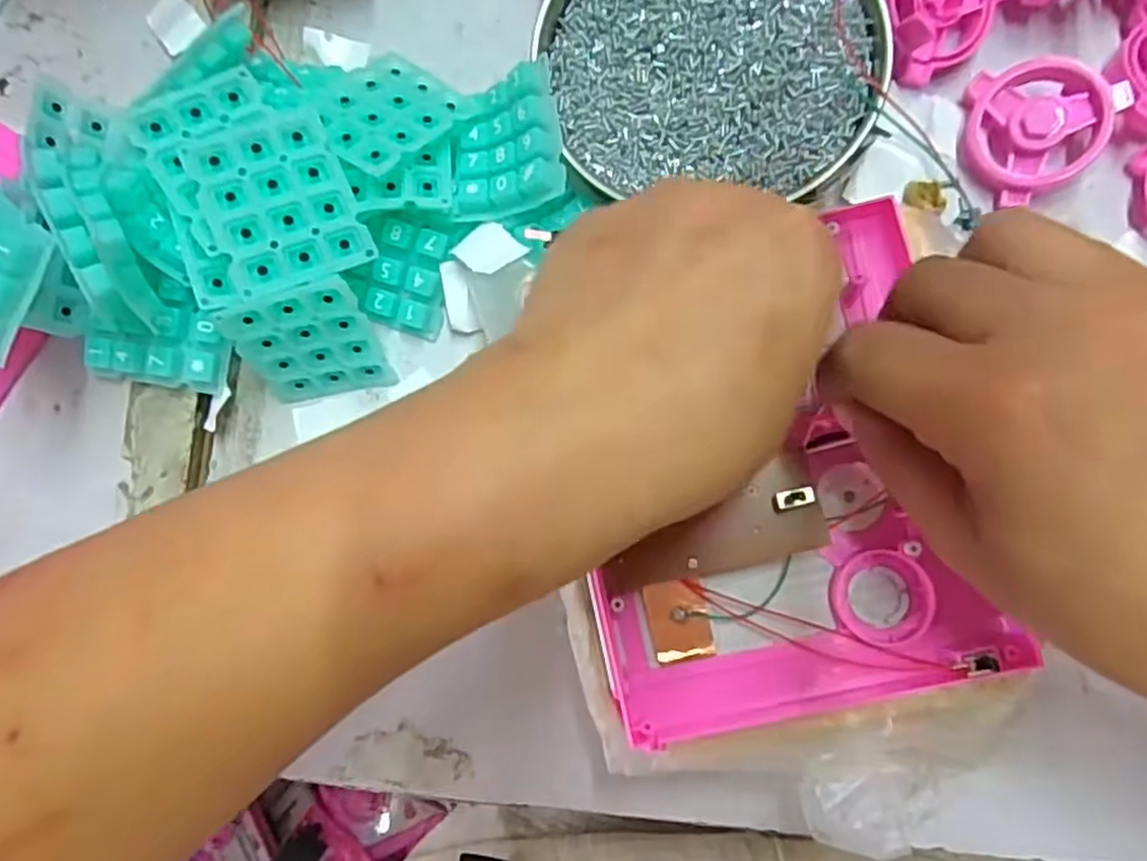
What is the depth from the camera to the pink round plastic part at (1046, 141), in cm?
28.3
